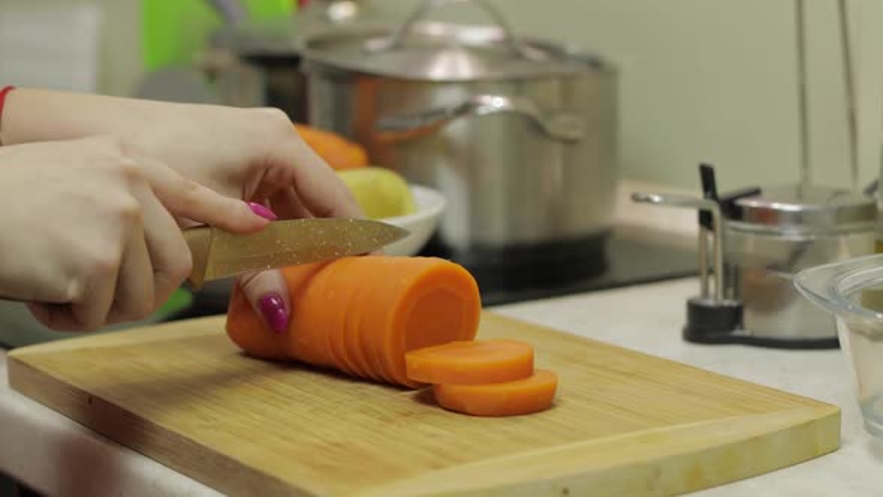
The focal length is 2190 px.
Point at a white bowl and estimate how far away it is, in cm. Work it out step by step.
Pixel: (416, 222)
Edges: (397, 255), (434, 190)
Size in pixels = √((434 − 397)² + (255 − 190)²) = 75 px
Real size ≈ 4.3 cm
Depth = focal length × real size ÷ size in pixels = 2190 × 4.3 ÷ 75 = 125.6 cm
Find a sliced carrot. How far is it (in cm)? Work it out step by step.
Pixel: (368, 310)
Edges: (228, 328), (479, 301)
Size in pixels = √((479 − 228)² + (328 − 301)²) = 252 px
Real size ≈ 12.2 cm
Depth = focal length × real size ÷ size in pixels = 2190 × 12.2 ÷ 252 = 106.0 cm
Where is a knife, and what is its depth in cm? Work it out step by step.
Pixel: (282, 244)
Edges: (195, 256), (404, 229)
Size in pixels = √((404 − 195)² + (256 − 229)²) = 211 px
Real size ≈ 10.1 cm
Depth = focal length × real size ÷ size in pixels = 2190 × 10.1 ÷ 211 = 104.8 cm
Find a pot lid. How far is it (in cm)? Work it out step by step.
Pixel: (443, 53)
Edges: (303, 47), (608, 68)
Size in pixels = √((608 − 303)² + (68 − 47)²) = 306 px
Real size ≈ 19.9 cm
Depth = focal length × real size ÷ size in pixels = 2190 × 19.9 ÷ 306 = 142.4 cm
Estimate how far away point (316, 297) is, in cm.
107.8
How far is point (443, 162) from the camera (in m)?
1.353
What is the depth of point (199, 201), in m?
1.000
